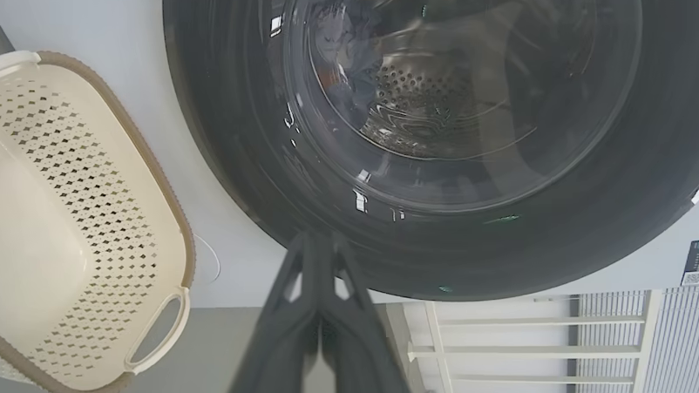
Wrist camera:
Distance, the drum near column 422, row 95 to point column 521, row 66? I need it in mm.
The drum near column 422, row 95 and point column 521, row 66 are 89 millimeters apart.

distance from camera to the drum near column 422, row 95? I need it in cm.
The range from the camera to the drum near column 422, row 95 is 40.8 centimeters.

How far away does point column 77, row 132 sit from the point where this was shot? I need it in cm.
Point column 77, row 132 is at a depth of 41.6 centimeters.

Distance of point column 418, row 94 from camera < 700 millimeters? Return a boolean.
True

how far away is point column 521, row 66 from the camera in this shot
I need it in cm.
The z-distance from the camera to point column 521, row 66 is 37.2 centimeters.

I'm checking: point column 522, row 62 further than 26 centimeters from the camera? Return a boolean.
True

